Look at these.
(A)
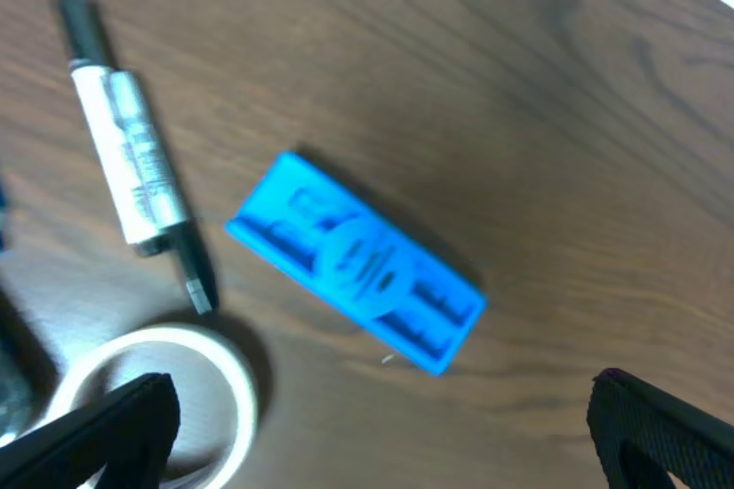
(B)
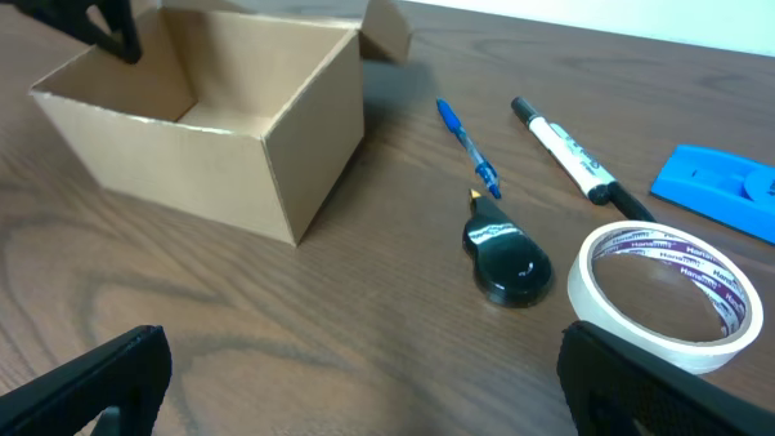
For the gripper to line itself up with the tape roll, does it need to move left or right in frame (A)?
left
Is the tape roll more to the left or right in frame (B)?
right
